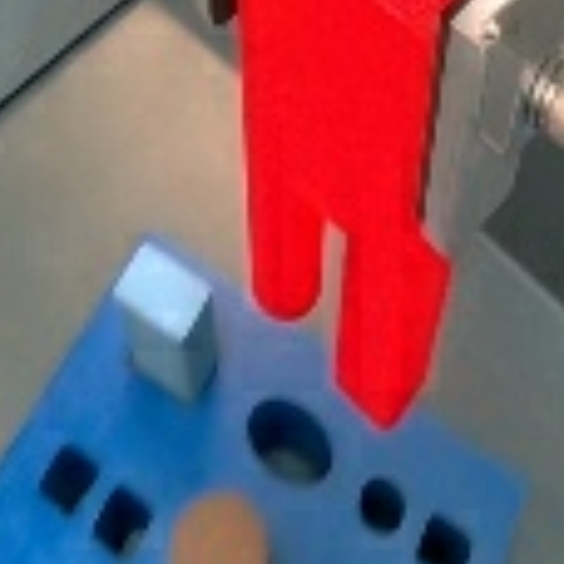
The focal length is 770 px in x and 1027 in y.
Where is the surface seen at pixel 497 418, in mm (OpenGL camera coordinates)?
(125, -59, -447)

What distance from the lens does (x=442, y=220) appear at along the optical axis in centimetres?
13.0

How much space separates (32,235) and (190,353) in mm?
182

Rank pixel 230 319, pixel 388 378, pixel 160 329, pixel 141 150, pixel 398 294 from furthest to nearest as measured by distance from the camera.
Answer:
pixel 141 150
pixel 230 319
pixel 160 329
pixel 388 378
pixel 398 294

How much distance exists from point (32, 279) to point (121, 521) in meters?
0.149

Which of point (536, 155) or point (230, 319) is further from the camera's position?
point (536, 155)

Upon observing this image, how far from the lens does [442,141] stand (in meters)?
0.121

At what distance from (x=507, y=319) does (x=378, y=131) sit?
0.362m

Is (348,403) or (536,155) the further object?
(536,155)

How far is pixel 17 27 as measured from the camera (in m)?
0.542

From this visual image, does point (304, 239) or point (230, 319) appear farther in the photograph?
point (230, 319)

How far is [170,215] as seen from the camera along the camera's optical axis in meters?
0.506

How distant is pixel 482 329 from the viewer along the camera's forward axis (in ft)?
1.542

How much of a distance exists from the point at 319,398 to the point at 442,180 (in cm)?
28.0

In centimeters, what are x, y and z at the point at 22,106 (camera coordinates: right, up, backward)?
(-18.2, 9.3, -54.4)

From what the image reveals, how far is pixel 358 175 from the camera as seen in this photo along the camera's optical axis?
0.475ft

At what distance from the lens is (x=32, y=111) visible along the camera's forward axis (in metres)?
0.543

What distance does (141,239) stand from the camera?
498mm

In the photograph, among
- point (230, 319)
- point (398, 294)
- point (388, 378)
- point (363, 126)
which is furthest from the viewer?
point (230, 319)

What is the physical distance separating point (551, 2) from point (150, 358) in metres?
0.307

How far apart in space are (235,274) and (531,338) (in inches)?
7.29

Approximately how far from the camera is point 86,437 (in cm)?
39.1

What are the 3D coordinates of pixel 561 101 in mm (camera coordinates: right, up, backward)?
(39, 19, -106)
